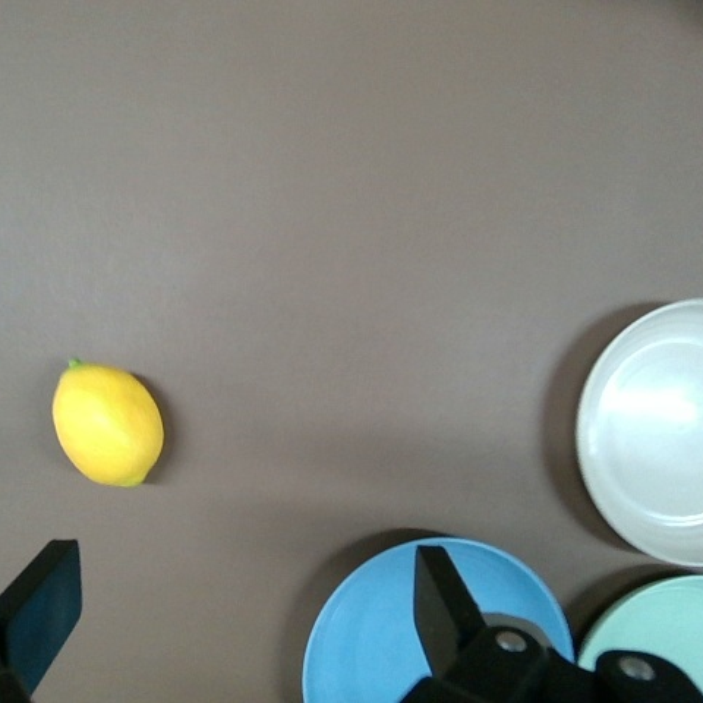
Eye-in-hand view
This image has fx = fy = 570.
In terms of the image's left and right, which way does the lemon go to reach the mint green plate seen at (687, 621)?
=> right
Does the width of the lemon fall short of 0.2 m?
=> yes
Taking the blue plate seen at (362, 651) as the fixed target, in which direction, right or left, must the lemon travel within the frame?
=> right
